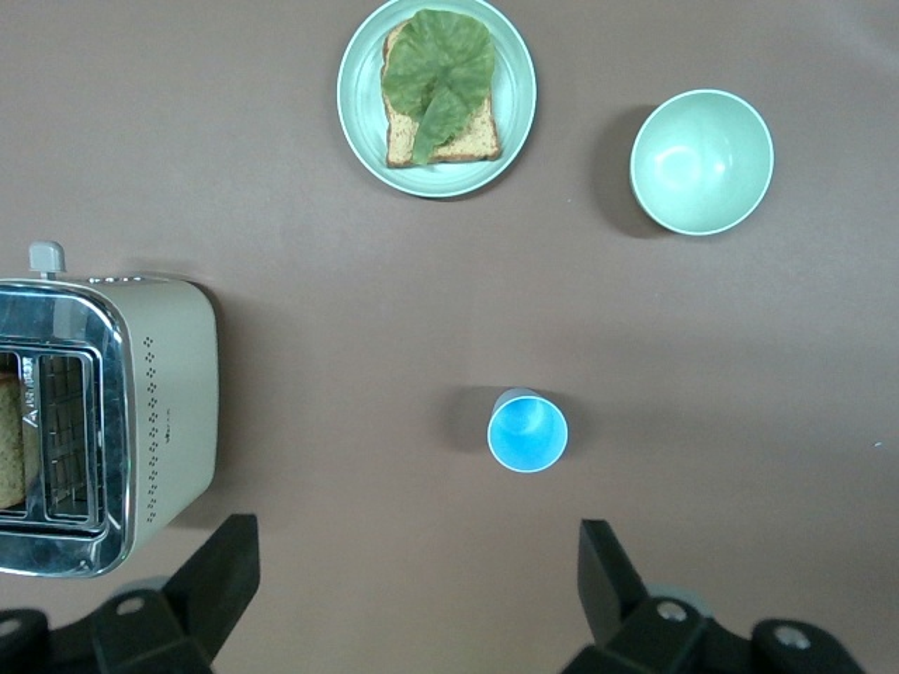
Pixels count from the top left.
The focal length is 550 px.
Operator: Two claims: the white-patched blue cup is to the left of the toaster, or the white-patched blue cup is to the right of the toaster, from the camera's view. Which direction appears in the false claim: left or right?
[1] left
[2] right
Robot: [1] left
Operator: Should someone behind the camera, looking the same way, grab the toaster with their left or right hand if they want to reach across their body?
[1] left
[2] right
Robot: [2] right
